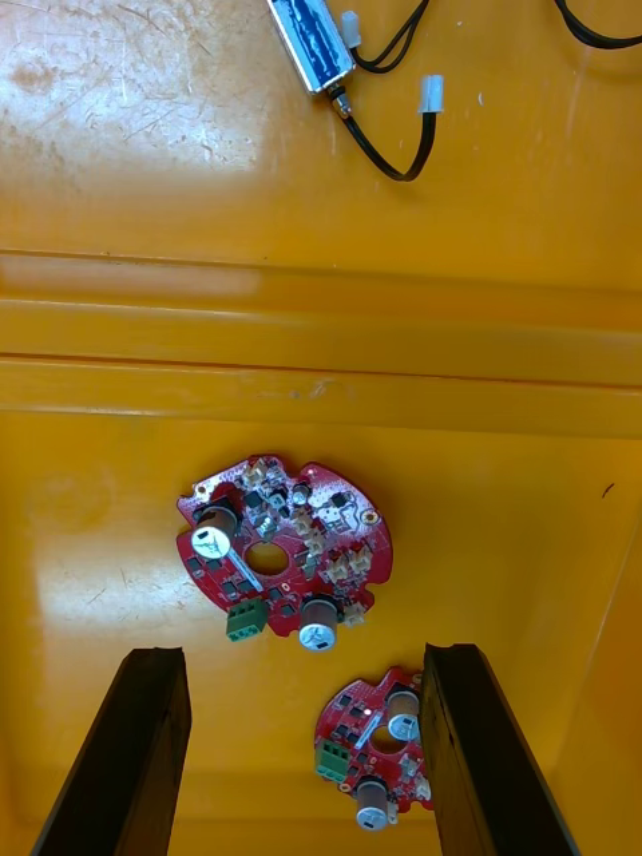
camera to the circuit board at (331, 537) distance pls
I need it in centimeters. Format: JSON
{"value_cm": 22}
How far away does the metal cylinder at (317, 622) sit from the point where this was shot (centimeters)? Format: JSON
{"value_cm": 22}
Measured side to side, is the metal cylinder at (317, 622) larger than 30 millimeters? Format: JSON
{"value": false}
